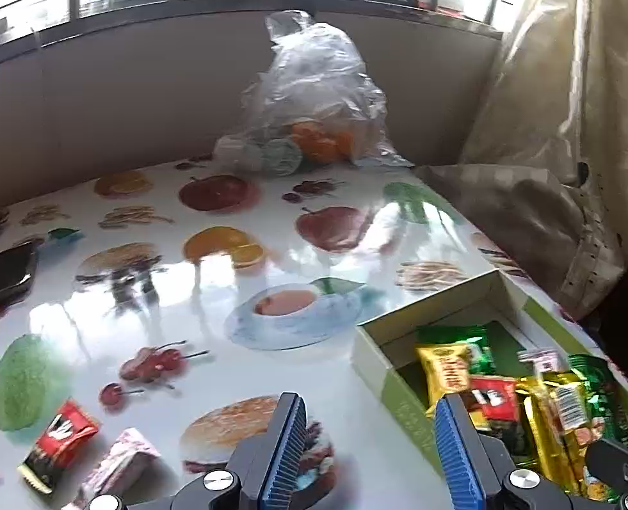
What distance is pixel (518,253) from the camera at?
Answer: Roughly 23.5 in
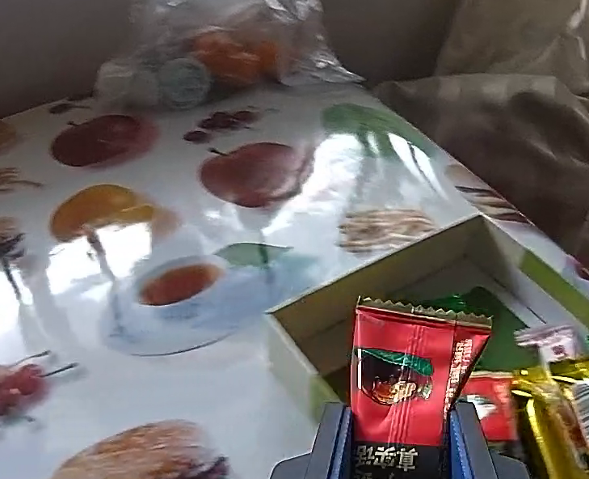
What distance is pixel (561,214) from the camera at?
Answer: Roughly 22.1 in
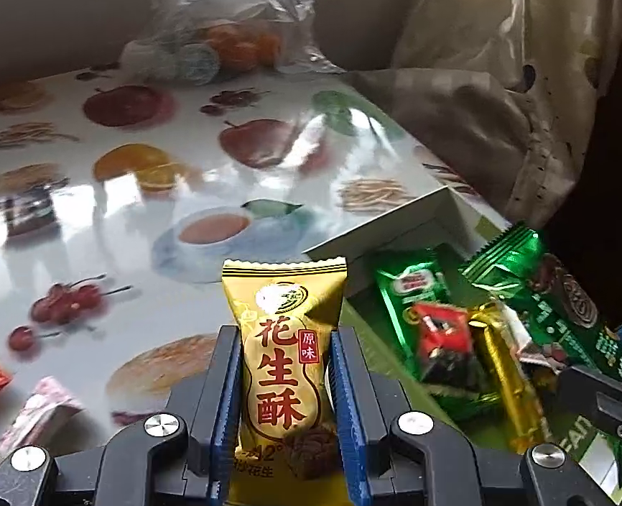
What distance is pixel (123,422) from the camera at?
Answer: Roughly 8.1 in
